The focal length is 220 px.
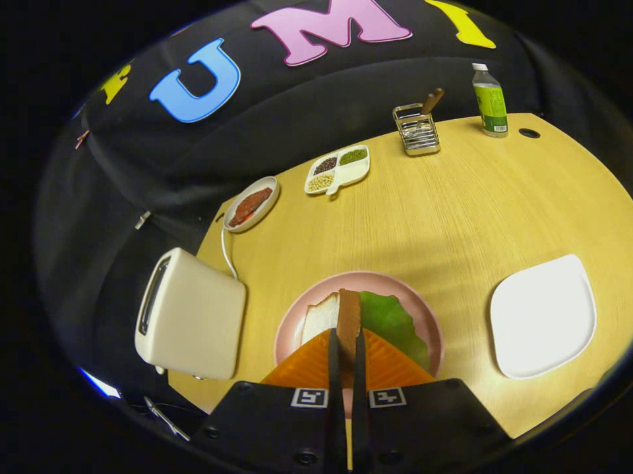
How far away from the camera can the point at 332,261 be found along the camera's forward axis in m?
0.32

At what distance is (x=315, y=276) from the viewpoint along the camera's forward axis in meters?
0.32

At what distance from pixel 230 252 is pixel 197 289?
23.7cm

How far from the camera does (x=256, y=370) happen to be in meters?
0.26

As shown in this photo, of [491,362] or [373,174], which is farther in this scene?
[373,174]

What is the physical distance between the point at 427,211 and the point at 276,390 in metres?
0.31

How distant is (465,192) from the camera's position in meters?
0.27

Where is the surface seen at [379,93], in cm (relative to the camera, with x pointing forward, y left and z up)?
(43.6, -14.5, 44.2)

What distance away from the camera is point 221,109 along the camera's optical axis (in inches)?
19.52

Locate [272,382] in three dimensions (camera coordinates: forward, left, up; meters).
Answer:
(0.078, 0.024, -0.076)

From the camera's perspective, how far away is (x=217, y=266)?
0.49m

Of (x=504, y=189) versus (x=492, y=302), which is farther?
(x=504, y=189)

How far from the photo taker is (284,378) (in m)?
0.08

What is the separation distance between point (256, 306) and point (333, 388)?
11.80 inches

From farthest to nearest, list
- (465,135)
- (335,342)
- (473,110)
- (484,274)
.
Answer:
1. (473,110)
2. (465,135)
3. (484,274)
4. (335,342)

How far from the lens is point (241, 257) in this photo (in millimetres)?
462

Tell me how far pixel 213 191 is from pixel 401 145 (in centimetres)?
70.2
